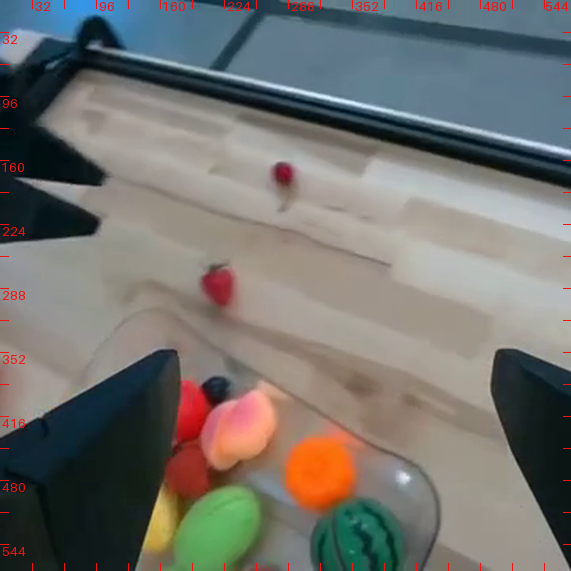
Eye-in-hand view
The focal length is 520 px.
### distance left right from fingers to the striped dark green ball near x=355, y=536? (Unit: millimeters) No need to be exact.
23 mm to the right

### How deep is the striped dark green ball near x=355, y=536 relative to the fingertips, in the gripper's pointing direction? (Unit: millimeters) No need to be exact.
About 149 mm

